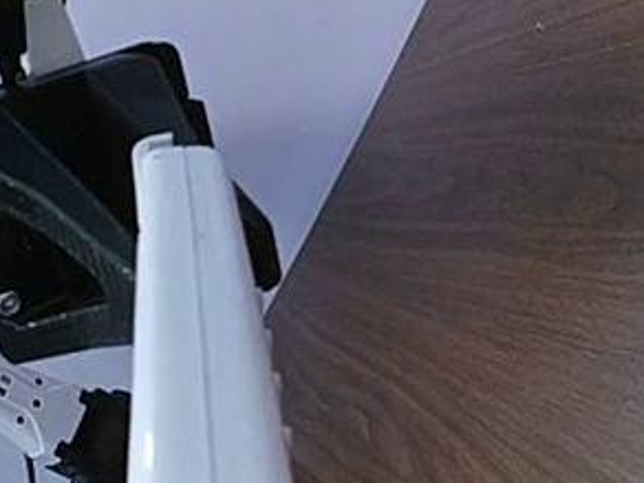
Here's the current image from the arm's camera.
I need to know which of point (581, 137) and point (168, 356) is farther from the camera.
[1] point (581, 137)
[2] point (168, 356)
[1] point (581, 137)
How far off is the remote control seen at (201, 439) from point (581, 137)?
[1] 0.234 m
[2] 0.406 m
[2] 0.406 m
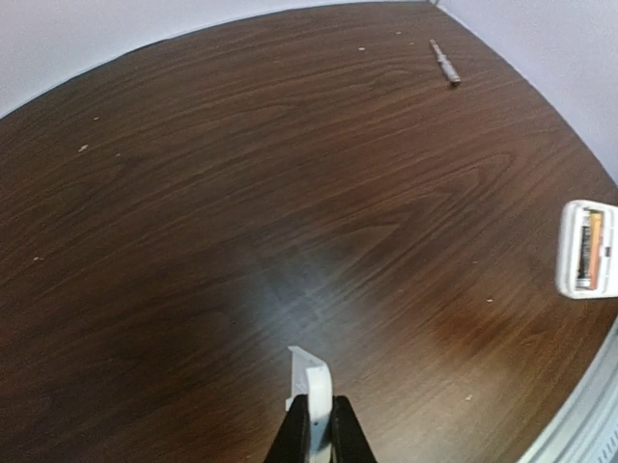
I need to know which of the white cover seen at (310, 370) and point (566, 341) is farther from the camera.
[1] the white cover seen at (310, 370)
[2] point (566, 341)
[2] point (566, 341)
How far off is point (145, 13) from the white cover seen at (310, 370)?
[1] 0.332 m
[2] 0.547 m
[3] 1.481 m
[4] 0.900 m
[2] 0.547 m
